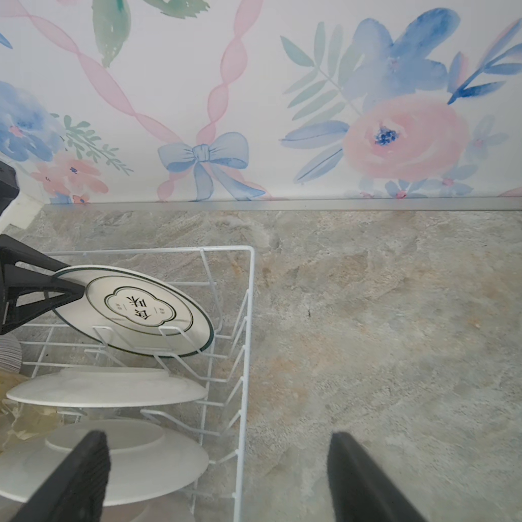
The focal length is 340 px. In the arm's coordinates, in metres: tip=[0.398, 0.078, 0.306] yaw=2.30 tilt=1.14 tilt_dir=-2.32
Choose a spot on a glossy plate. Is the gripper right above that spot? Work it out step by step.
Glossy plate: pixel (177, 461)
Spot straight below the gripper: (277, 513)
Gap right in the image ≈ -0.066 m
Gap up in the image ≈ 0.027 m
Image right, in the arm's axes = (cos(yaw), sin(yaw)) = (cos(2.30), sin(2.30)) = (-0.666, 0.746)
Image up, in the arm's axes = (-sin(yaw), cos(yaw)) = (-0.746, -0.666)
Move = gap right × image right + gap up × image up = -0.066 × (-0.666, 0.746) + 0.027 × (-0.746, -0.666) = (0.024, -0.067) m
Target = tip + move = (0.398, 0.078) + (0.024, -0.067) = (0.422, 0.011) m
Distance to move = √(0.024² + (-0.067)²) = 0.071 m
Lined up (within 0.02 m)? 0.071 ≥ 0.02, so no
